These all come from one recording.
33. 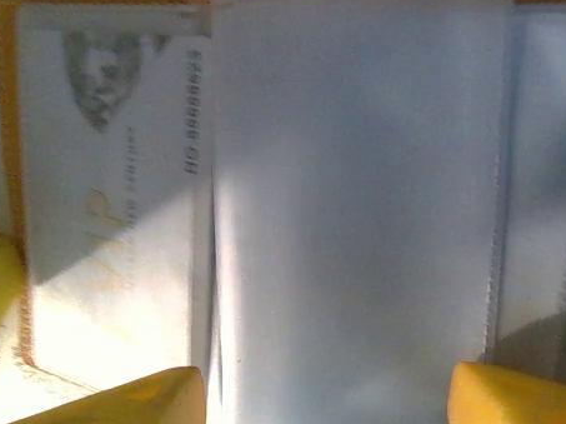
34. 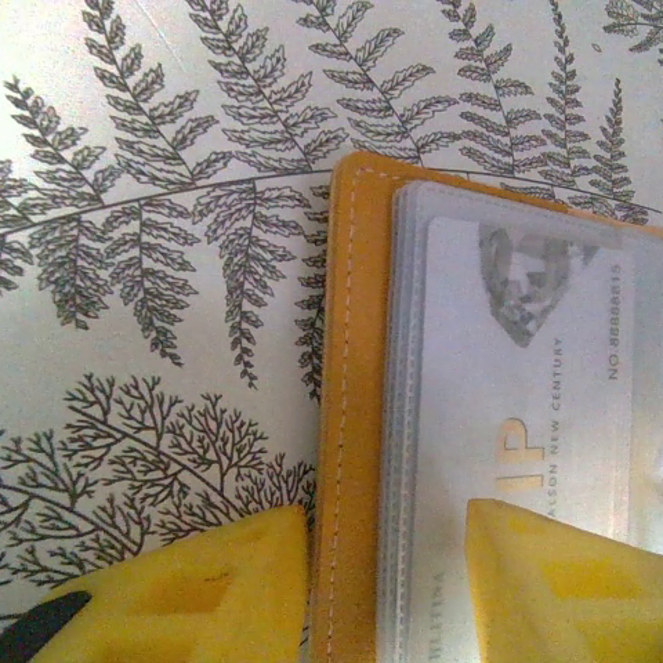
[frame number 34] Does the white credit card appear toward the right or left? right
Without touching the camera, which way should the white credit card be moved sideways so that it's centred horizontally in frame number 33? right
